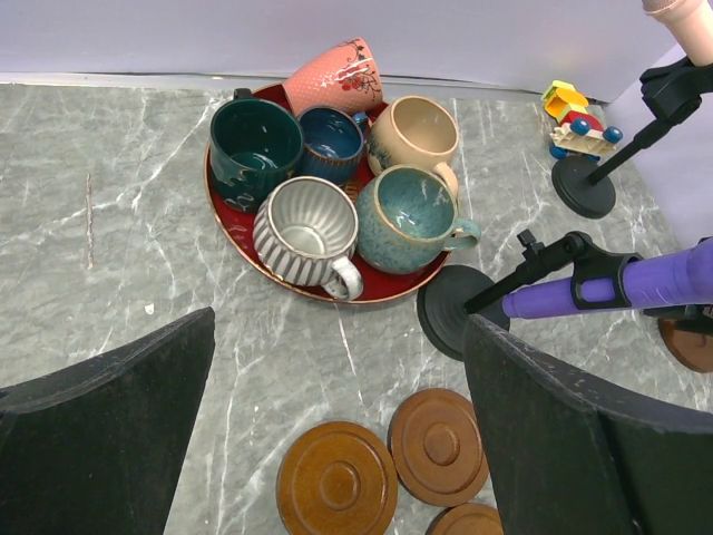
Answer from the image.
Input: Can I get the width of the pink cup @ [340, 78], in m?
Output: Approx. 0.067 m
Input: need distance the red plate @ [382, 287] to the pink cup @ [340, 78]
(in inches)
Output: Approx. 9.3 in
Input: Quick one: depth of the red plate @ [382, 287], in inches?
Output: Approx. 18.8 in
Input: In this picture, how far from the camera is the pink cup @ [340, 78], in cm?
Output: Approx. 48.5 cm
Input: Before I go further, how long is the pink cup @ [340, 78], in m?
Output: Approx. 0.107 m
